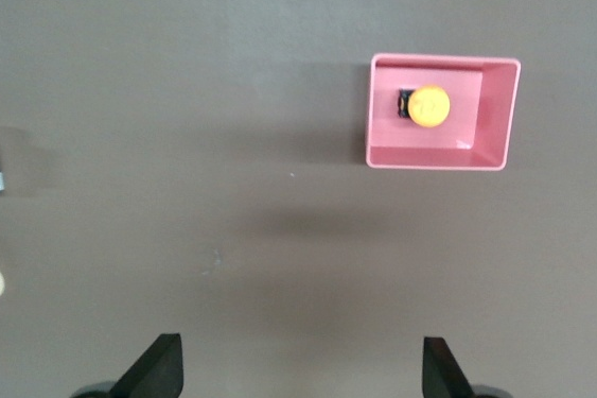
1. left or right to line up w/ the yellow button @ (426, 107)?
right
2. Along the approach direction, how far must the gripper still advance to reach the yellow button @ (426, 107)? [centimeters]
~23.5 centimeters
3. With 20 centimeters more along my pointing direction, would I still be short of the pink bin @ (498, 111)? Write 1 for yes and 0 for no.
1
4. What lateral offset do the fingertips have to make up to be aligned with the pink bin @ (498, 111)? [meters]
right 0.188 meters
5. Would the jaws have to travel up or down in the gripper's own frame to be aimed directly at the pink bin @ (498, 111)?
up
